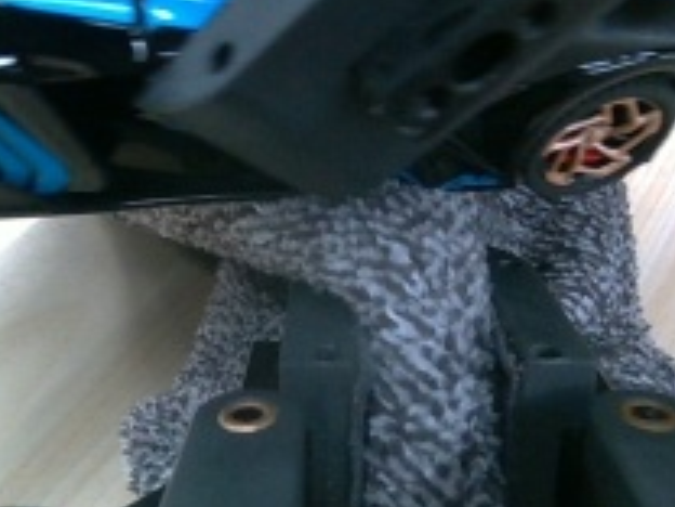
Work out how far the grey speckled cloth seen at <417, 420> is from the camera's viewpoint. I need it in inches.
~2.6 in
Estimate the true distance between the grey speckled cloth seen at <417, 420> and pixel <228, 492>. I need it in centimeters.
~2.0 cm
